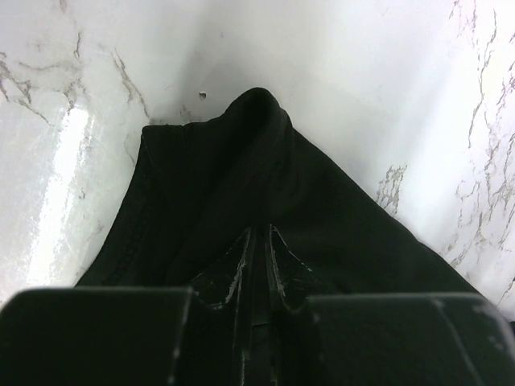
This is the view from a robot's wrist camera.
Q1. can u tell if the black cloth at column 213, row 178 is left or right of gripper
A1. left

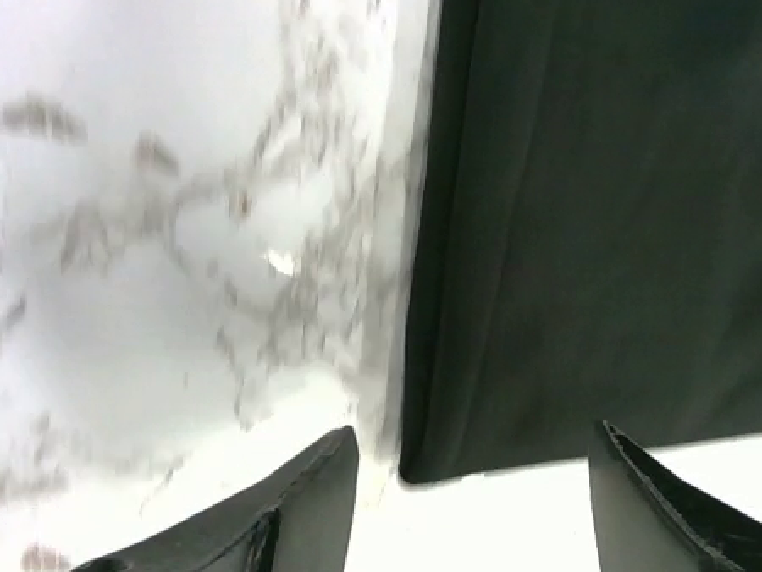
Q2. can u tell if the black cloth at column 691, row 151 is left or right of gripper
A2. right

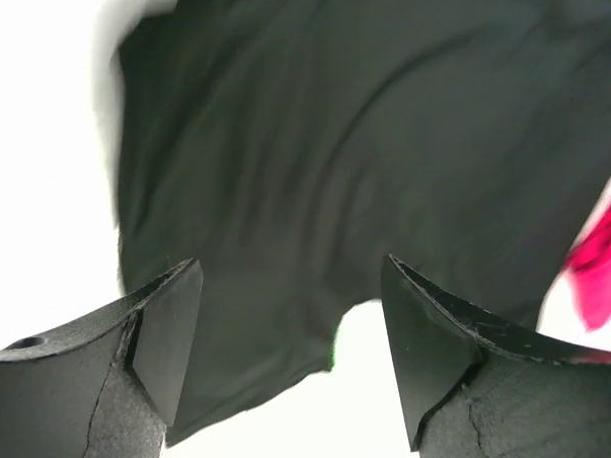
Q3. can u tell if the black cloth at column 325, row 123 is left or right of gripper
A3. right

